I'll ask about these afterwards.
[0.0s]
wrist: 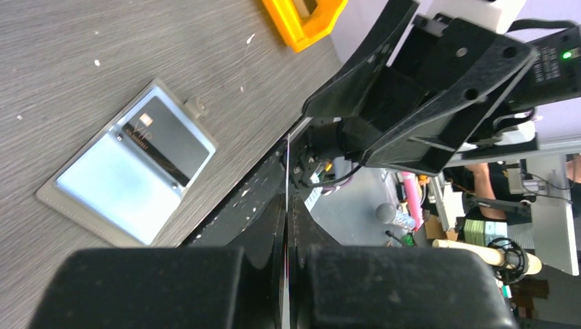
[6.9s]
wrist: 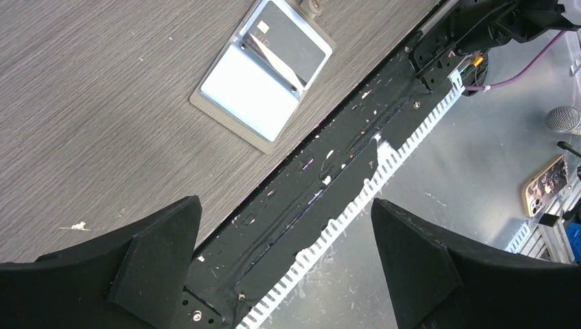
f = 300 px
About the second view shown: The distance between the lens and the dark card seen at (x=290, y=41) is 32 centimetres.
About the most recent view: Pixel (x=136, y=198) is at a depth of 29 centimetres.
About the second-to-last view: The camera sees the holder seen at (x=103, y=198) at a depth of 25 centimetres.
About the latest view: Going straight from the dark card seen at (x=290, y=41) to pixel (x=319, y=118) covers 10 centimetres.
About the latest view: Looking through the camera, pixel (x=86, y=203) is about 27 centimetres away.
